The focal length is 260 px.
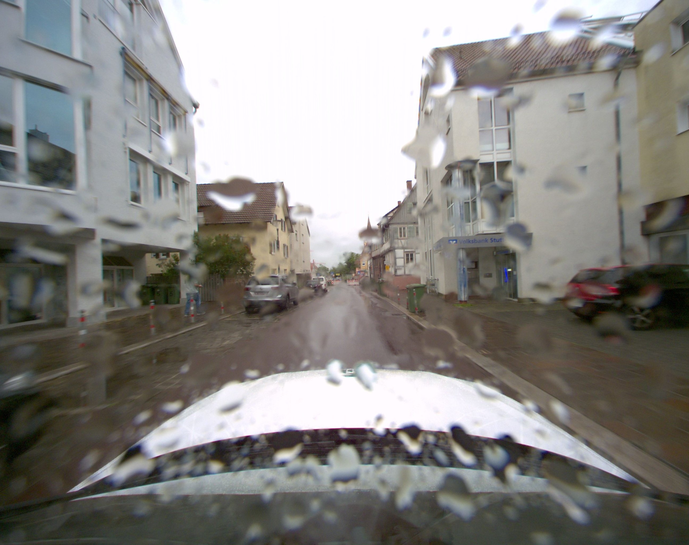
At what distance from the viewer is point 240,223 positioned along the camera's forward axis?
72.5ft

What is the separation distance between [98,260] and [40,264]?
235cm

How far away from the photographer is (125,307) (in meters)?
12.4

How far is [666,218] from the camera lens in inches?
363

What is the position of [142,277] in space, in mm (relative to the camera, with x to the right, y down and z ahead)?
(-11422, 357, 14244)

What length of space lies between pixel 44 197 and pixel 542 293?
1626 centimetres

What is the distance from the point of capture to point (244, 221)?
2216 cm

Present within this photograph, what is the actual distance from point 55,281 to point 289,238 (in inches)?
980

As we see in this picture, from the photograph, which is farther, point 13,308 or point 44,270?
point 44,270

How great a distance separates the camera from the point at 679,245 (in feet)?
32.0

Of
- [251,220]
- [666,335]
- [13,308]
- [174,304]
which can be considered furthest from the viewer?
[251,220]

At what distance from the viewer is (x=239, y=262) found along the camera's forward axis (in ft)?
48.8

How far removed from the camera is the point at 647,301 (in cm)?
594

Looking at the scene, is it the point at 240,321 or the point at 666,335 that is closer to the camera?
the point at 666,335

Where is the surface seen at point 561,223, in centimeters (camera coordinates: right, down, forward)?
(865, -189, 1051)

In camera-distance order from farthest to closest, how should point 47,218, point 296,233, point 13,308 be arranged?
point 296,233 > point 13,308 > point 47,218

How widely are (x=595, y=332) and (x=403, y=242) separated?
813 inches

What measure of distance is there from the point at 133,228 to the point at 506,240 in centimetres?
1500

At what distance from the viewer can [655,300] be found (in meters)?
5.81

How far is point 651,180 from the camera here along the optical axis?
9.76 meters

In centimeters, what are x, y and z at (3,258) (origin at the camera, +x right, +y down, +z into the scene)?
(-1094, -38, 814)

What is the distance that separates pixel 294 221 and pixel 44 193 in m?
28.5
